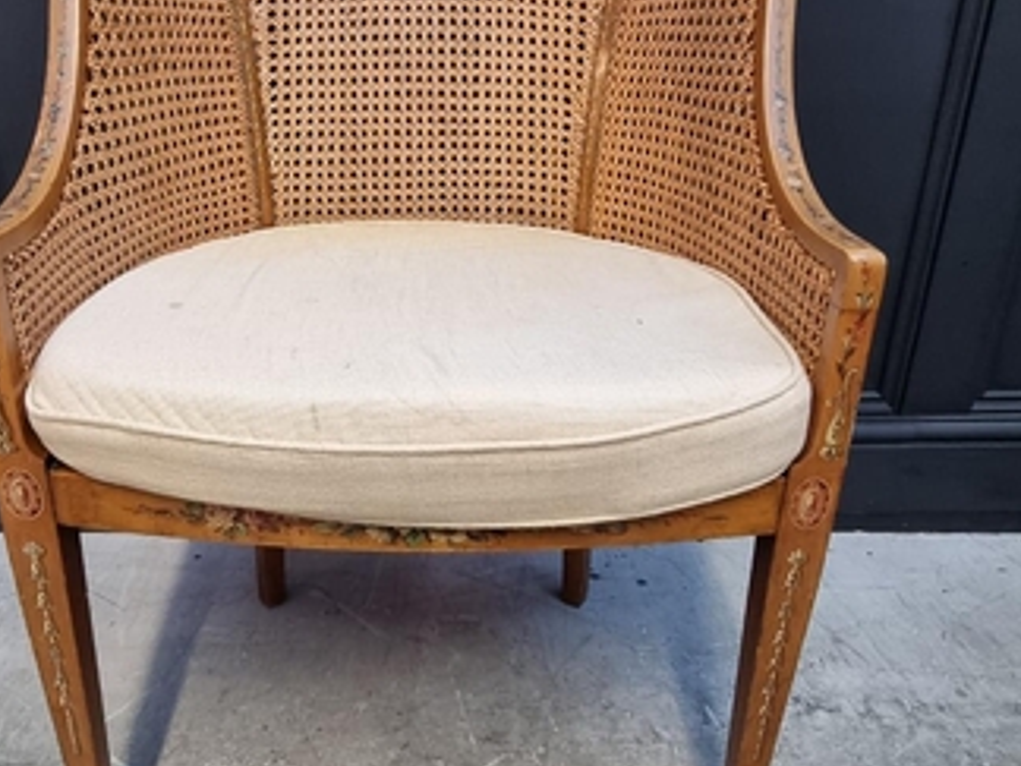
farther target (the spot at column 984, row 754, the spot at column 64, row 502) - the spot at column 984, row 754
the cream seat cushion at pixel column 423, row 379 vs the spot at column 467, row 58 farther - the spot at column 467, row 58
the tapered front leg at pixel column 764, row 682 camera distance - 863 millimetres
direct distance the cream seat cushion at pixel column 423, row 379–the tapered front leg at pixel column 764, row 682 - 329 millimetres
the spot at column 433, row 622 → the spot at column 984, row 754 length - 500 millimetres
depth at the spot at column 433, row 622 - 1222 millimetres
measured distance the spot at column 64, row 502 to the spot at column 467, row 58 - 516 millimetres
